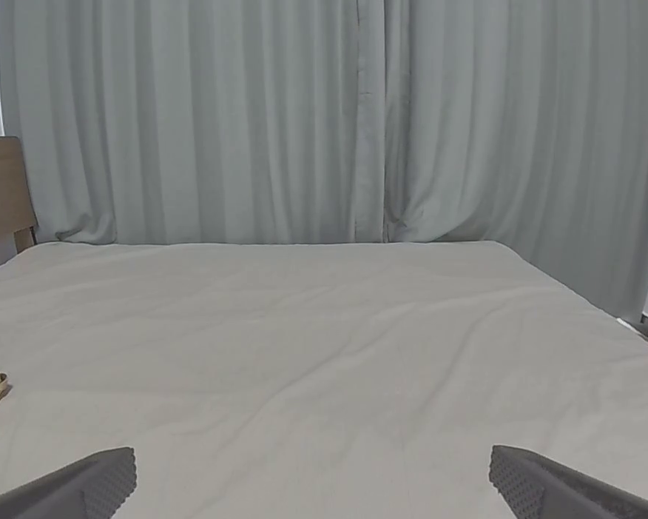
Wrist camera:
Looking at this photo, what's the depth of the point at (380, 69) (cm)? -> Around 126.1 cm.
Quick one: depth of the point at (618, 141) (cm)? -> Around 130.5 cm.
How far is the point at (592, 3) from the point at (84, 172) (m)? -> Around 2.158 m.
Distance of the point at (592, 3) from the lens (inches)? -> Around 45.7 in.
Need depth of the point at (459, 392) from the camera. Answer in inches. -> Around 22.6 in.
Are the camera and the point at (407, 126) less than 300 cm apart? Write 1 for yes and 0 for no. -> 1
